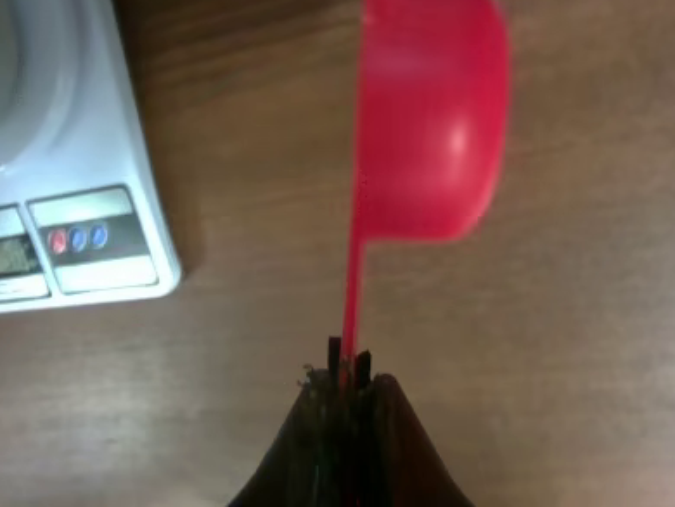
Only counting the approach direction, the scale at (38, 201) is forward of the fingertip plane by 0.195 m.
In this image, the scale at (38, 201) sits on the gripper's left.
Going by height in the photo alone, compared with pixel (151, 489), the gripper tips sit higher.
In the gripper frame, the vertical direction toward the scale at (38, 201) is down.
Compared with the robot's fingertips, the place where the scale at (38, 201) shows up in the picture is higher.
